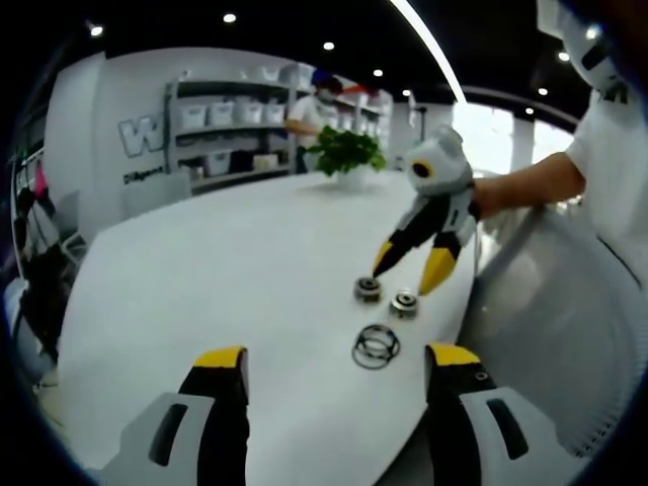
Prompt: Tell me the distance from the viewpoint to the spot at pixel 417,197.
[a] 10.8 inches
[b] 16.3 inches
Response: [a] 10.8 inches

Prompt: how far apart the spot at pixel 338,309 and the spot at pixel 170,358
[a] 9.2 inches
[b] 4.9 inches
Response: [a] 9.2 inches

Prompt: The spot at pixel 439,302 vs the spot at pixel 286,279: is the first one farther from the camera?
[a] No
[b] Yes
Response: [a] No

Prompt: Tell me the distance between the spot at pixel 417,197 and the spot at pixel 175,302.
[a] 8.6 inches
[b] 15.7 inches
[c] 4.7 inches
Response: [b] 15.7 inches

